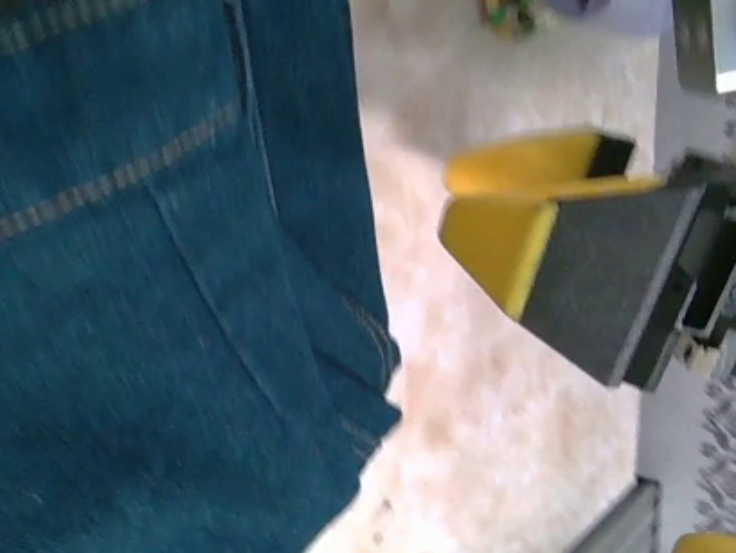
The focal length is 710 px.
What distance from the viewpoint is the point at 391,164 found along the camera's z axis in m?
0.326

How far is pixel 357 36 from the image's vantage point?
0.300 meters

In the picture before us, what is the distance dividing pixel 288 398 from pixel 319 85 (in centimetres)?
10.3

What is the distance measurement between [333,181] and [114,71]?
0.348ft

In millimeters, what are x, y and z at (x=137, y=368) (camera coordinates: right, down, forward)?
(-59, 24, 177)

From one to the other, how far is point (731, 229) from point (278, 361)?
0.133m

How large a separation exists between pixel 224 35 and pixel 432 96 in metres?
0.182

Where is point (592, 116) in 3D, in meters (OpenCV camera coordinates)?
(0.154, -0.110, 0.508)

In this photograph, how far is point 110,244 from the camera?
0.170 metres

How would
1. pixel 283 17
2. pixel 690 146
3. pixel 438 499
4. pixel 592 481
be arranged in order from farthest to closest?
pixel 690 146, pixel 592 481, pixel 438 499, pixel 283 17

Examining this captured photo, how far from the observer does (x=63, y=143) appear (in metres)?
0.158

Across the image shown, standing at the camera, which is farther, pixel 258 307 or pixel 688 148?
pixel 688 148

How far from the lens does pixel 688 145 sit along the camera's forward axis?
66.4cm

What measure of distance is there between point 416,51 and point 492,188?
0.078 metres

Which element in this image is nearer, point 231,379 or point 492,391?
point 231,379

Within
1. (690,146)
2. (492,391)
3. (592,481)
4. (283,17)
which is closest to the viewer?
(283,17)

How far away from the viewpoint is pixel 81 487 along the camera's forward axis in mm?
159

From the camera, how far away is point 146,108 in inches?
6.65

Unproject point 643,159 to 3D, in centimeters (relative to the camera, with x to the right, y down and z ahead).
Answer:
(22.2, -9.4, 59.9)

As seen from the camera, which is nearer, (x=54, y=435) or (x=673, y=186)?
(x=54, y=435)

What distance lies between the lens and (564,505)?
20.72 inches

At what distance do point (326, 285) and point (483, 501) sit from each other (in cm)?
22.9

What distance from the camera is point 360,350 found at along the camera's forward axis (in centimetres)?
26.7
